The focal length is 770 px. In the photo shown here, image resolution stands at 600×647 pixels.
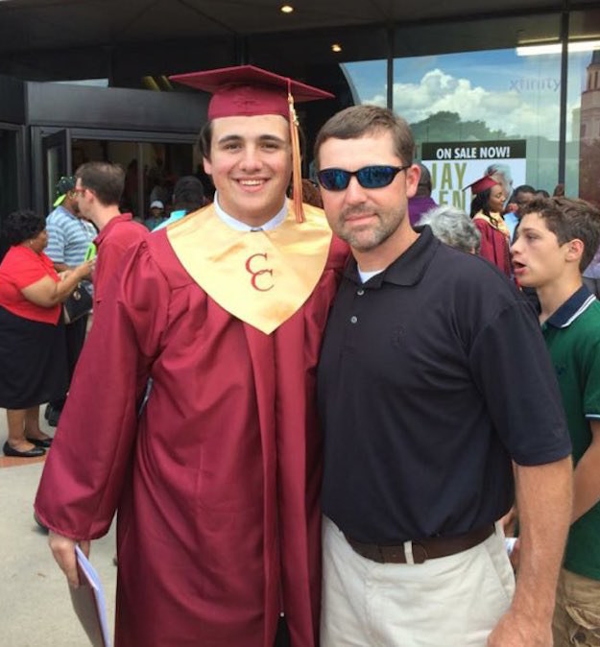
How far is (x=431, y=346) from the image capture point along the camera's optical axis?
65.0 inches

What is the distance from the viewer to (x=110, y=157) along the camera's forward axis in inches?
413

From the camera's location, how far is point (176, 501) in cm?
196

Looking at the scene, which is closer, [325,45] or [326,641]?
[326,641]

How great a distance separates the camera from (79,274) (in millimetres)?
5250

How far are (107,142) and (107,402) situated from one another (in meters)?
8.91

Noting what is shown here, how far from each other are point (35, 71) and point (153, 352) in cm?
1108

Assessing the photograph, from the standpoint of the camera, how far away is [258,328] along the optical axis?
194 centimetres

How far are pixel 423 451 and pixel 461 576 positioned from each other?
303mm

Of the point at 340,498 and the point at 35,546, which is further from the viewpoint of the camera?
the point at 35,546

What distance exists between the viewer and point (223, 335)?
1.94 m

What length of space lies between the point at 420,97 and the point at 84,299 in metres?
6.51

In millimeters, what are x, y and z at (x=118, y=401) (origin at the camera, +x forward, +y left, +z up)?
(2012, 476, -205)

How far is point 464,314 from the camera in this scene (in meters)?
1.64

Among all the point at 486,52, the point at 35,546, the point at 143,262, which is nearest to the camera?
the point at 143,262

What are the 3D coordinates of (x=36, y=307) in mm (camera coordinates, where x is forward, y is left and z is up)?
(5484, 1887, 113)

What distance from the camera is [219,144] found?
2.11m

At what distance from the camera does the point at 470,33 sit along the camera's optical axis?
33.3ft

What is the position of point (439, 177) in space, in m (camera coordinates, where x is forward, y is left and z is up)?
(10.41, -1.89, 1.99)

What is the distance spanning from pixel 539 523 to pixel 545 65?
31.2 feet

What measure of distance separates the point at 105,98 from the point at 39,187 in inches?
57.2

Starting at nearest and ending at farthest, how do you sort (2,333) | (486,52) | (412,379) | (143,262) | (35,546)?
(412,379), (143,262), (35,546), (2,333), (486,52)

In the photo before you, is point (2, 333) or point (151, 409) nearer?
point (151, 409)
